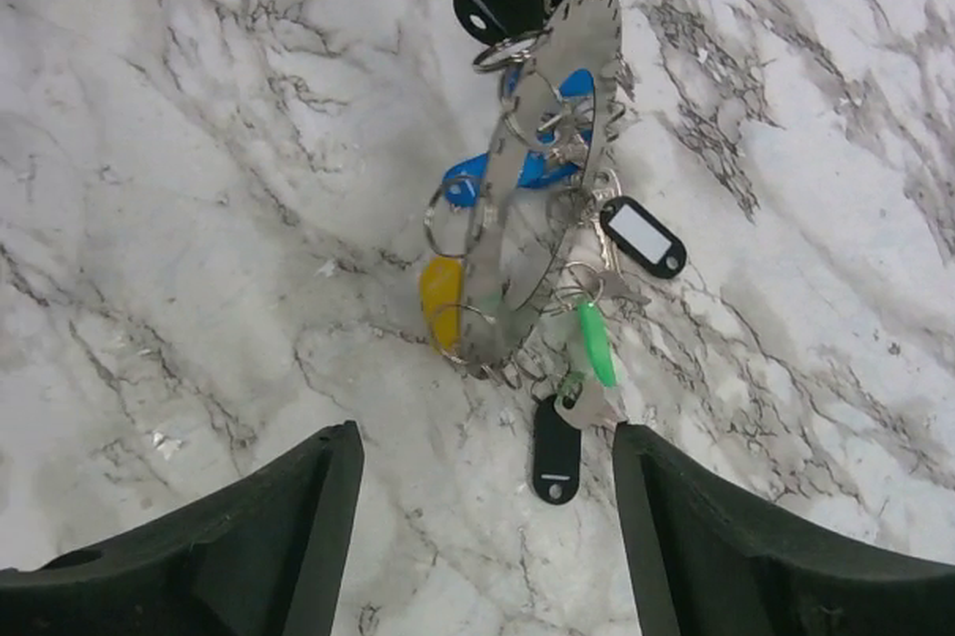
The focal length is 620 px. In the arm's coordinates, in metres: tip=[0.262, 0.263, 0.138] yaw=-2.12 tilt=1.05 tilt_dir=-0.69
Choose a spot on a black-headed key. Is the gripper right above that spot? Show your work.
Black-headed key: pixel (553, 452)
Where the gripper would land: (434, 452)
Gap right in the image ≈ 0.052 m
Gap up in the image ≈ -0.001 m
Image right, in the arm's axes = (cos(yaw), sin(yaw)) = (cos(-2.12), sin(-2.12)) = (-0.522, -0.853)
Image up, in the arm's axes = (-sin(yaw), cos(yaw)) = (0.853, -0.522)
Move = gap right × image right + gap up × image up = 0.052 × (-0.522, -0.853) + (-0.001) × (0.853, -0.522) = (-0.028, -0.044) m
Target = tip + move = (0.262, 0.263) + (-0.028, -0.044) = (0.234, 0.219) m
Distance to move = √((-0.028)² + (-0.044)²) = 0.052 m
Lined up (within 0.02 m)? 0.052 ≥ 0.02, so no
